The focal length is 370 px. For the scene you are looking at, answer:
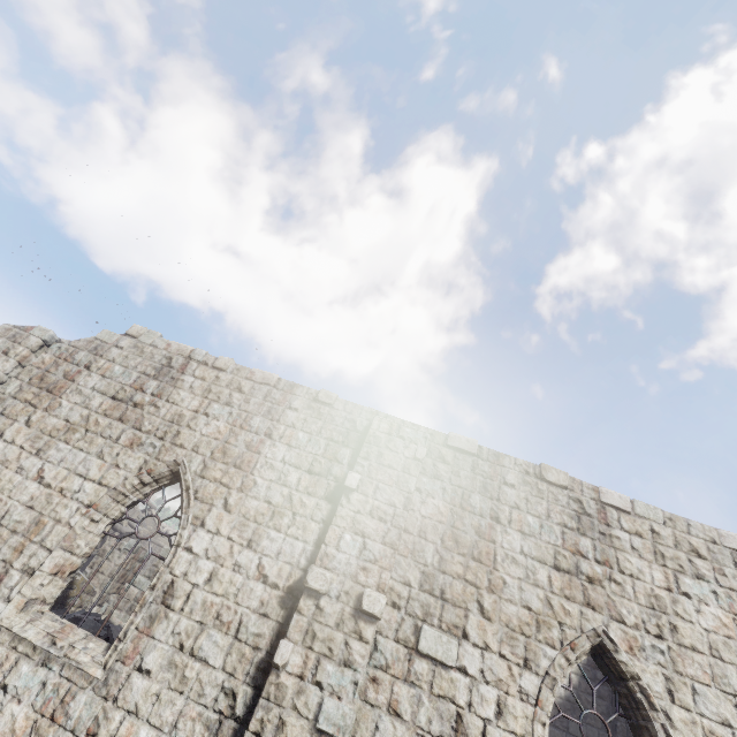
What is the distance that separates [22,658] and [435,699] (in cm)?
633

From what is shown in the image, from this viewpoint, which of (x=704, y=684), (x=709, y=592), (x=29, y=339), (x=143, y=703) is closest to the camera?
(x=143, y=703)

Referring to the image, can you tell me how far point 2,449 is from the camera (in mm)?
7637

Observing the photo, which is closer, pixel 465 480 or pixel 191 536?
pixel 191 536

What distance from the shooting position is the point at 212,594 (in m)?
6.24

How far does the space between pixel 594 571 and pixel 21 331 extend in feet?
45.4

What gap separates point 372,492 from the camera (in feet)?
23.6

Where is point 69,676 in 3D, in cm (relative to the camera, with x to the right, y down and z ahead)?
(-449, 463, 554)

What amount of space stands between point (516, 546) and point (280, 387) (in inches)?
238

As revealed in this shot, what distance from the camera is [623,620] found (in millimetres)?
6305

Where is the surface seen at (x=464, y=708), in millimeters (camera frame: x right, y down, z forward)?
(1424, 5039, 5457)

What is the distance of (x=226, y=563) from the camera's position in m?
6.54

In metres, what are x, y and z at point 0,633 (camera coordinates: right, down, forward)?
(-5.82, 4.20, 5.82)

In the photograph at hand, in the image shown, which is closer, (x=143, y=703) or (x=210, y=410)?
(x=143, y=703)

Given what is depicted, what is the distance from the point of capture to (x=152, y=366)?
9.21m

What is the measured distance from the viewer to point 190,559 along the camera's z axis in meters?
6.56

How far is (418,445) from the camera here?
7.90 meters

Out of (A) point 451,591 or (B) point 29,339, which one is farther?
(B) point 29,339

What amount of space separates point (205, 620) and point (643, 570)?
25.6ft

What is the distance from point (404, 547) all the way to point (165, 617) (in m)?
4.14

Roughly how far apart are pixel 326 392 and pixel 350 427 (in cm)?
112

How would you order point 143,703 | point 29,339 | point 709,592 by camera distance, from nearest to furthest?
point 143,703 < point 709,592 < point 29,339

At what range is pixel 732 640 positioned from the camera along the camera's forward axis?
6.16 meters
